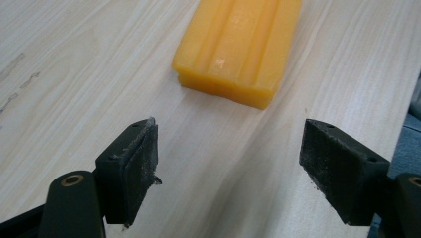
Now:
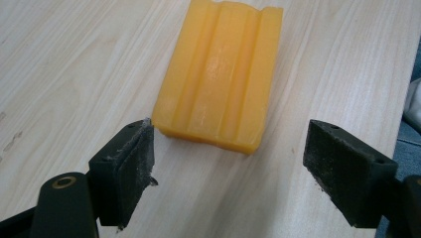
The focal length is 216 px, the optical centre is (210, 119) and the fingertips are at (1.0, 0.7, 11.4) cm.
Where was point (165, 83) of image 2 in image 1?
[189, 29]
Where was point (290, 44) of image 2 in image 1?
[309, 14]
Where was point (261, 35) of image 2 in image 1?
out of view
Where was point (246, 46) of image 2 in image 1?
[270, 3]
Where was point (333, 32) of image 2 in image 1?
[353, 7]
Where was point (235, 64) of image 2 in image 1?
[259, 18]
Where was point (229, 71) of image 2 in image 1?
[253, 23]
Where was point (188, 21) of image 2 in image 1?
out of view
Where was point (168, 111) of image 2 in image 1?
[190, 53]
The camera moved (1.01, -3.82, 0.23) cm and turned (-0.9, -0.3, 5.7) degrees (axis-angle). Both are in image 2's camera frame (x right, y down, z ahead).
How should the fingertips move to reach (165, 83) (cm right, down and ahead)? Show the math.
Same point in image 1: (189, 29)
Lens distortion: small
Corrected for the turn = (189, 29) rotated by (0.9, 0.3, -5.7) degrees = (181, 28)
Parallax in y = 28 - 83 = -55 px
Pixels from centre = 28 - 119 = -91 px
Depth = (focal length · move down - pixels from centre · move ahead) / parallax = (216 · (-3.82) - (-91) · 0.23) / (-55) = (-825.12 - (-20.93)) / (-55) = -804.19 / (-55) = 14.6 cm
Right of the camera = (x - centre x) · depth / focal length = (165 - 210) · 14.6 / 216 = -3.0 cm
Down from the camera = (y - centre y) · depth / focal length = (83 - 119) · 14.6 / 216 = -2.4 cm
Offset = (right, down, depth) - fingertips = (-3.0, -2.4, 14.6) - (1.0, 0.7, 11.4) = (-4.0, -3.1, 3.2) cm
Is that point where the fingertips would close? no
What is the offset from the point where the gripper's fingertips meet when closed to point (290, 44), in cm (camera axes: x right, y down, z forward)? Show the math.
Same point in image 1: (309, 14)
Lens distortion: small
Corrected for the turn = (309, 14) rotated by (0.9, 0.3, -5.7) degrees = (300, 0)
Parallax in y = 0 - 44 = -44 px
Pixels from centre = 0 - 119 = -119 px
Depth = (focal length · move down - pixels from centre · move ahead) / parallax = (216 · (-3.82) - (-119) · 0.23) / (-44) = (-825.12 - (-27.37)) / (-44) = -797.75 / (-44) = 18.1 cm
Right of the camera = (x - centre x) · depth / focal length = (290 - 210) · 18.1 / 216 = 6.7 cm
Down from the camera = (y - centre y) · depth / focal length = (44 - 119) · 18.1 / 216 = -6.3 cm
Offset = (right, down, depth) - fingertips = (6.7, -6.3, 18.1) - (1.0, 0.7, 11.4) = (5.7, -7.0, 6.7) cm
Is that point where the fingertips would close? no
